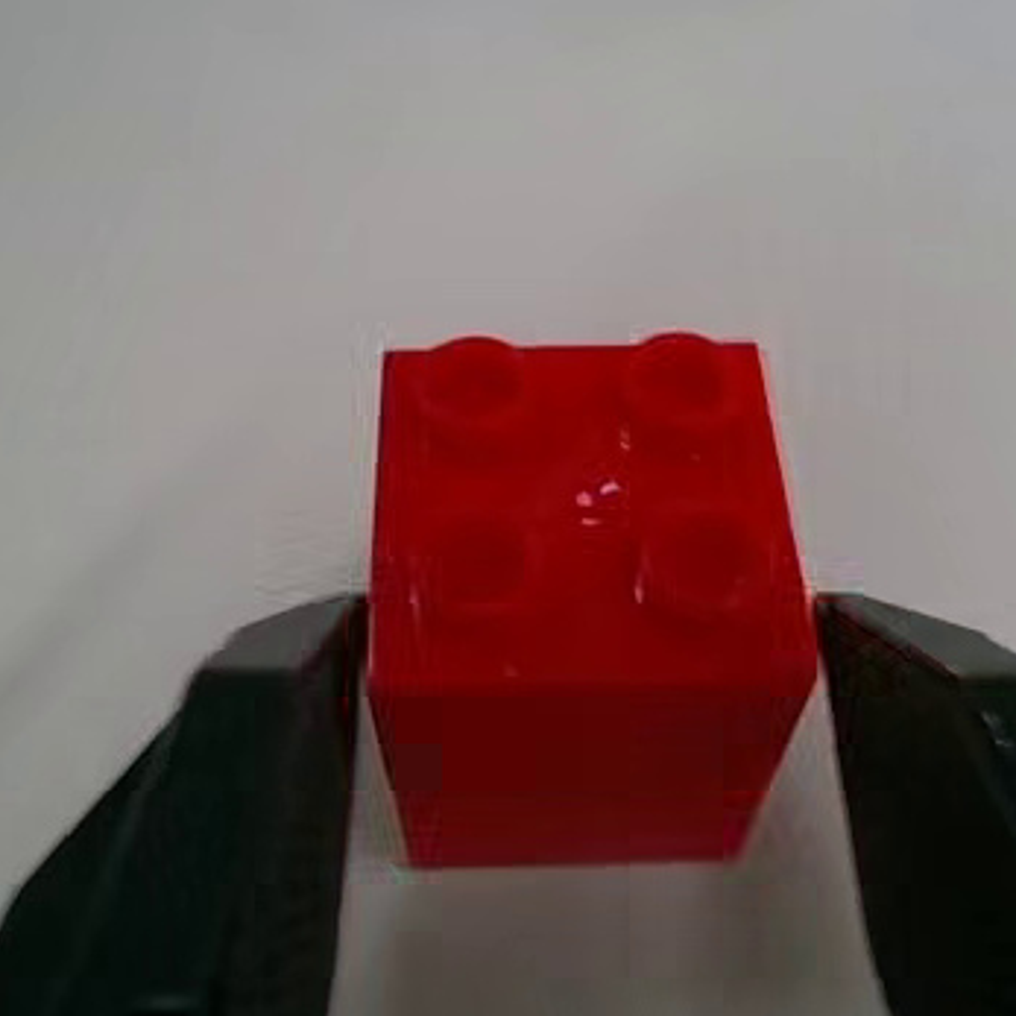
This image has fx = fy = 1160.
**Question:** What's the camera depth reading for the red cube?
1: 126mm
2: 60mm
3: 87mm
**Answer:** 3

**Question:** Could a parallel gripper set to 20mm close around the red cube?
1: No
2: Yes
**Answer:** 1

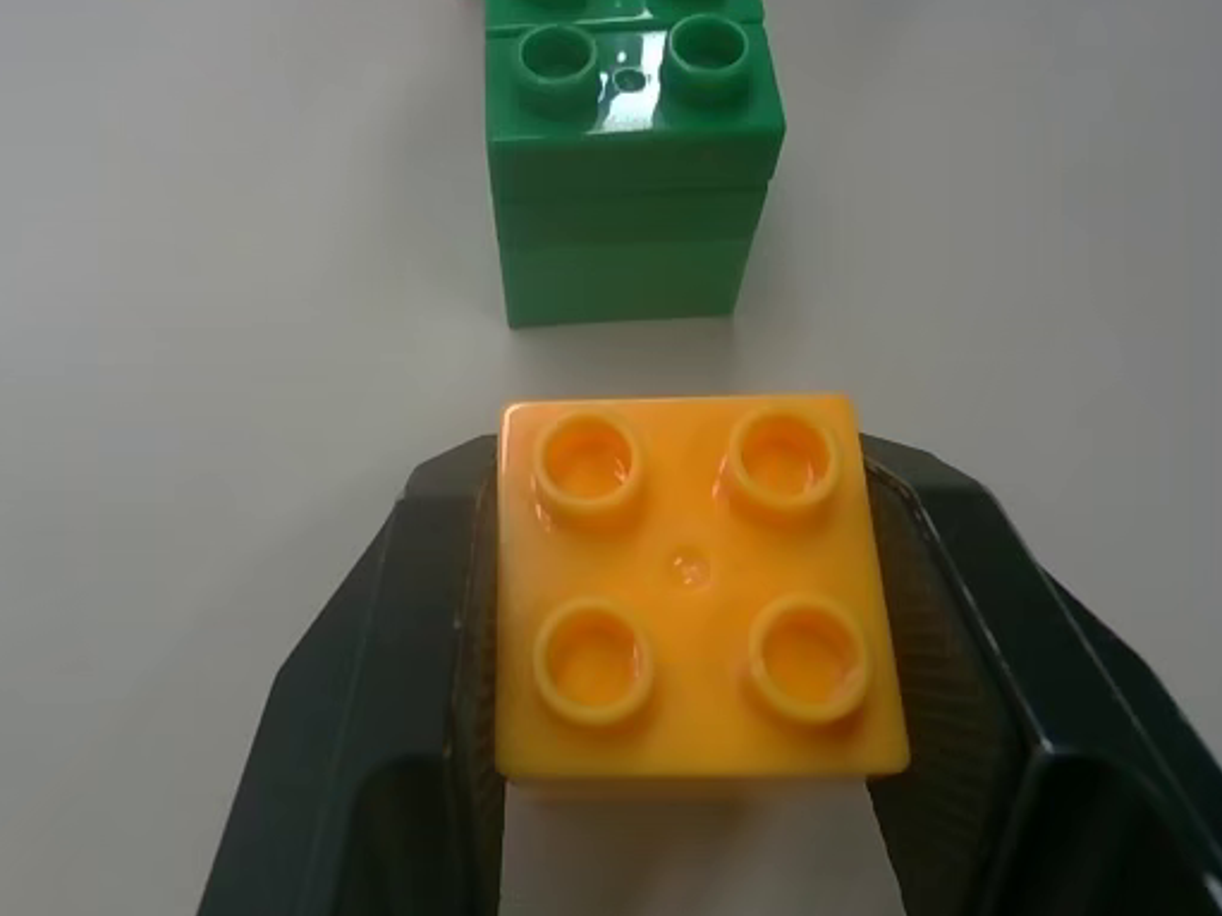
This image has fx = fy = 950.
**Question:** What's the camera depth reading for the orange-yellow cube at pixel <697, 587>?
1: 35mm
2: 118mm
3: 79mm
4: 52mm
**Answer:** 3

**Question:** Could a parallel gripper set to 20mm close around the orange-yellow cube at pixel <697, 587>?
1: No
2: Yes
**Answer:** 1

